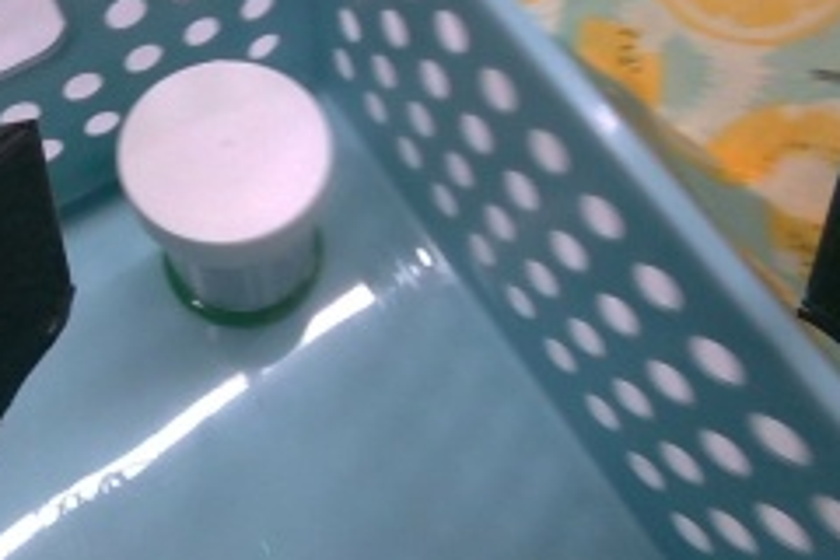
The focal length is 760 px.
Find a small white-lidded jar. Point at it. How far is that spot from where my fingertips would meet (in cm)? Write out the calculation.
Where the fingertips would meet: at (418, 187), depth: about 10.8 cm
Small white-lidded jar: at (229, 176), depth: about 14.4 cm
Forward = object depth - fingertip depth = 14.4 - 10.8 = 3.6 cm
Right of the fingertips: about -3.4 cm
Down from the fingertips: about -0.4 cm
Total distance = sqrt(forward^2 + right^2 + down^2) = sqrt(3.6^2 + (-3.4)^2 + (-0.4)^2) = 5.0 cm
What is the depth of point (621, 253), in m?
0.133
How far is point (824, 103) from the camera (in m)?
0.175
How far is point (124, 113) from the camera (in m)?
0.185
